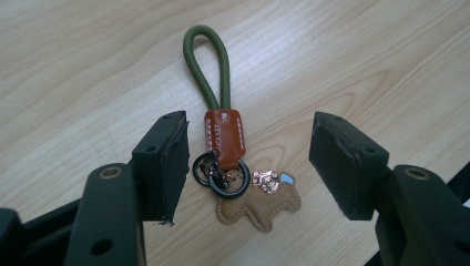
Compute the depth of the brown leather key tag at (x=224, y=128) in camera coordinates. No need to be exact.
6 in.
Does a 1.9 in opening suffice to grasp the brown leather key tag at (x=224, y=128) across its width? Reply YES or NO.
YES.
